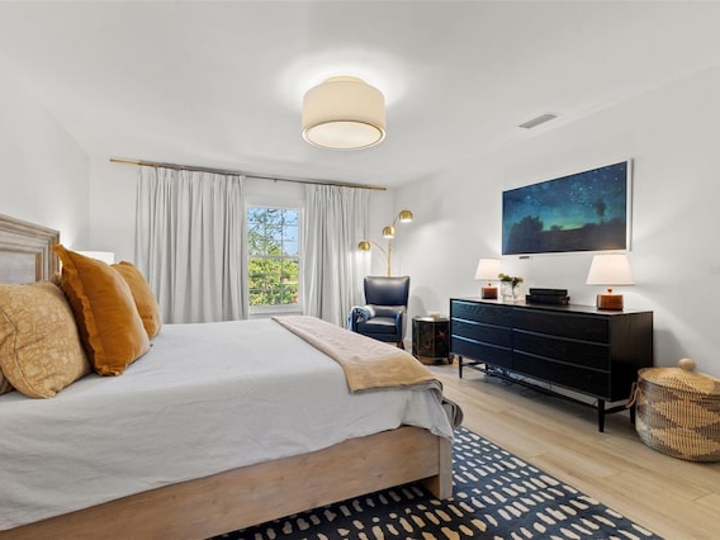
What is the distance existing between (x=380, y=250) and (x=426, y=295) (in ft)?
3.68

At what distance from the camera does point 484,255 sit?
4128 millimetres

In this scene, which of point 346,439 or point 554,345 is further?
point 554,345

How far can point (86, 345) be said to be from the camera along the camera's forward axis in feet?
4.88

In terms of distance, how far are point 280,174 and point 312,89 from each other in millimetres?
2682

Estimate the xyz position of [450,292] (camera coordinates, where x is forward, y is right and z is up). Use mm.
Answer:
(4624, 1119, -275)

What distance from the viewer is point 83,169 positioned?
12.7 ft

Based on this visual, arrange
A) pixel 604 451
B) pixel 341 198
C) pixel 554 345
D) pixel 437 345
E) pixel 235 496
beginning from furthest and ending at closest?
pixel 341 198 → pixel 437 345 → pixel 554 345 → pixel 604 451 → pixel 235 496

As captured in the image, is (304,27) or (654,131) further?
(654,131)

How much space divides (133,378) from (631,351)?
2.99 meters

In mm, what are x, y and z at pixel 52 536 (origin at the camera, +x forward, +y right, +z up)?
(1174, -1005, -871)

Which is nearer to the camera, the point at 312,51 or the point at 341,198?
the point at 312,51

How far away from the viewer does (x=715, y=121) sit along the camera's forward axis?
2.41 m

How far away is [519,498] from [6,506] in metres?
2.03

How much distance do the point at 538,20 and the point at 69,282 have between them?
8.39ft

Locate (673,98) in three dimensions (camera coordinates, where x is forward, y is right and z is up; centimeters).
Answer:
(260, 214, 118)

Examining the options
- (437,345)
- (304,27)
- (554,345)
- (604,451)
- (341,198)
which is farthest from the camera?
(341,198)

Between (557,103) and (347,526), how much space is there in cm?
311

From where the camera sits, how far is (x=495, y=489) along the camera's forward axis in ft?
6.19

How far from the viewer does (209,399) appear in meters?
1.38

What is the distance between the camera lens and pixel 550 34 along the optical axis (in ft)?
6.69

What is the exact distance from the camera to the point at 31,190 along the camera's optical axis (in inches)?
102

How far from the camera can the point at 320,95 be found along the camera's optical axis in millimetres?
2253
